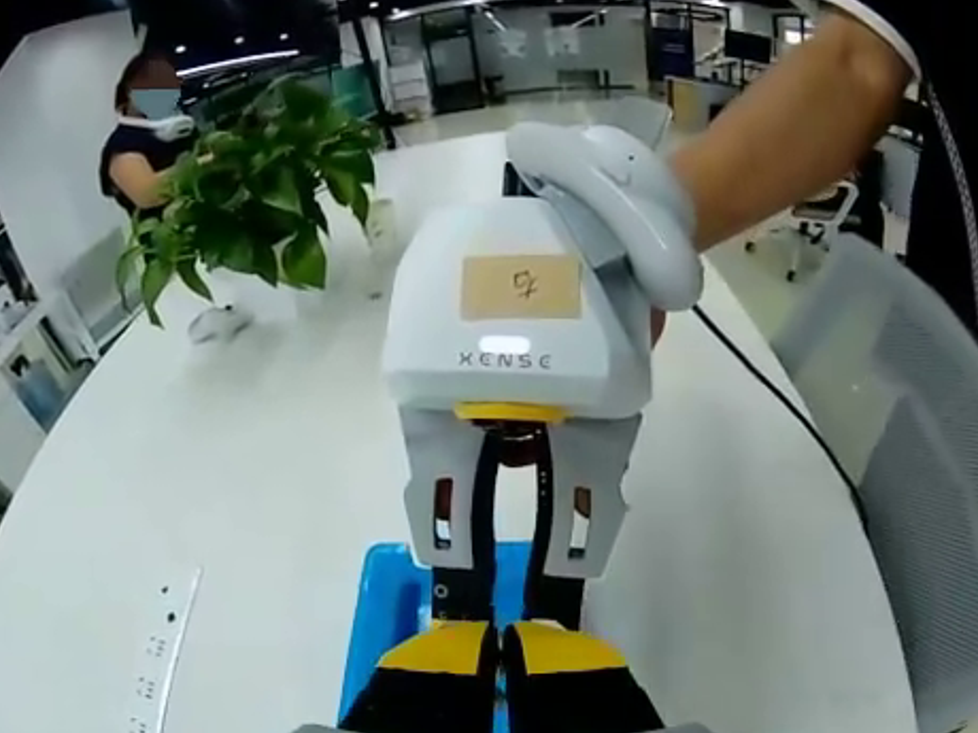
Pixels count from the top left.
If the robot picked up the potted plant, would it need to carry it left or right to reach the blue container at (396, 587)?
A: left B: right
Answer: B
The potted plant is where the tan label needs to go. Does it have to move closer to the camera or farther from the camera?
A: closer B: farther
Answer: B
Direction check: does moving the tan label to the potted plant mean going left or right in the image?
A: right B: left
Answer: B
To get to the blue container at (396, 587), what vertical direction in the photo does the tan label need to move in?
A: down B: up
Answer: A
